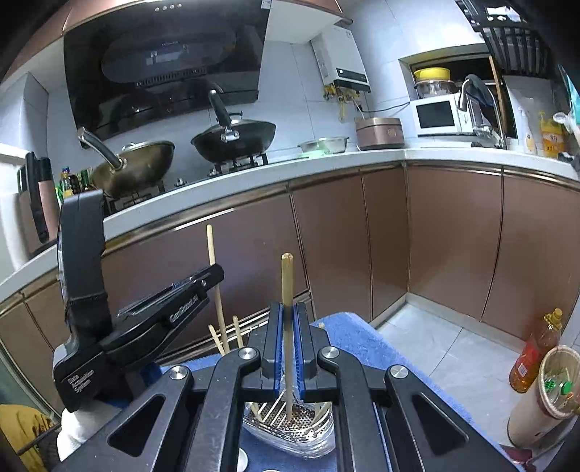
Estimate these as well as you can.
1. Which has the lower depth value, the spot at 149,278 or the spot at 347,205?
The spot at 149,278 is closer.
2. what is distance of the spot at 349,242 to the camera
About 73.5 cm.
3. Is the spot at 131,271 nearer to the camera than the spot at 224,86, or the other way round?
I'd say the spot at 131,271.
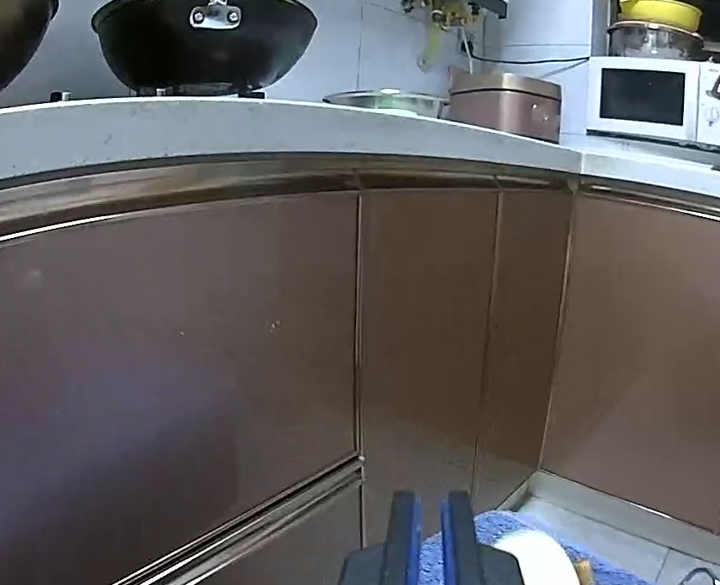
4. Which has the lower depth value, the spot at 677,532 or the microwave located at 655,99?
The spot at 677,532 is closer.
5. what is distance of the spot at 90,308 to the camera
About 32.6 cm.
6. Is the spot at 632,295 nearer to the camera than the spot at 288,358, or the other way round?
I'd say the spot at 288,358.
